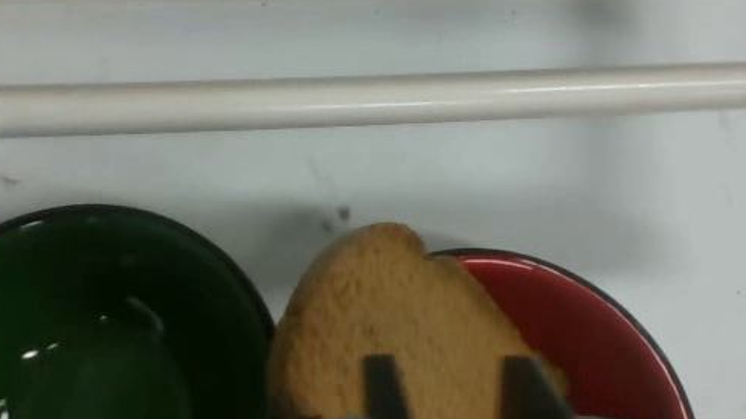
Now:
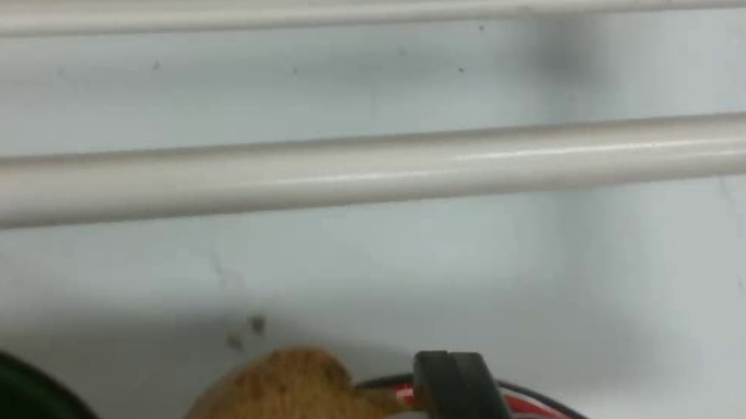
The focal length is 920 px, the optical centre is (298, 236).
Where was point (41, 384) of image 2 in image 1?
[205, 242]
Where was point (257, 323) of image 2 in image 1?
[343, 213]
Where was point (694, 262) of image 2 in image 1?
[694, 179]
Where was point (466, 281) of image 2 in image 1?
[509, 187]
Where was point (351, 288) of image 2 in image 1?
[419, 190]
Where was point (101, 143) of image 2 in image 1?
[225, 70]
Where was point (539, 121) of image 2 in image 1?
[576, 60]
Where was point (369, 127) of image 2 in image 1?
[437, 62]
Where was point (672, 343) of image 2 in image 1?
[669, 241]
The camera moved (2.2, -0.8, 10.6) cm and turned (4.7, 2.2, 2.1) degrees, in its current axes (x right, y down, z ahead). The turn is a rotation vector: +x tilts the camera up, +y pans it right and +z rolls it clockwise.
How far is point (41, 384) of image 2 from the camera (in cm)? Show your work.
Match in image 1: (205, 242)
Lens distortion: small
Corrected for the turn = (205, 242) rotated by (-4.7, -2.2, -2.1) degrees = (170, 322)
Disparity in x = 170 - 41 = 129 px
Pixels from centre = 170 - 298 = -128 px
Depth = (focal length * move right - pixels from centre * move ahead) / disparity = (920 * 2.2 - (-128) * 10.6) / 129 = (2024 - (-1356.8)) / 129 = 3380.8 / 129 = 26.2 cm
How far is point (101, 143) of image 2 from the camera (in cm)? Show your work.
Match in image 1: (225, 70)
Lens distortion: small
Corrected for the turn = (225, 70) rotated by (-4.7, -2.2, -2.1) degrees = (186, 150)
Disparity in x = 186 - 101 = 85 px
Pixels from centre = 186 - 298 = -112 px
Depth = (focal length * move right - pixels from centre * move ahead) / disparity = (920 * 2.2 - (-112) * 10.6) / 85 = (2024 - (-1187.2)) / 85 = 3211.2 / 85 = 37.8 cm
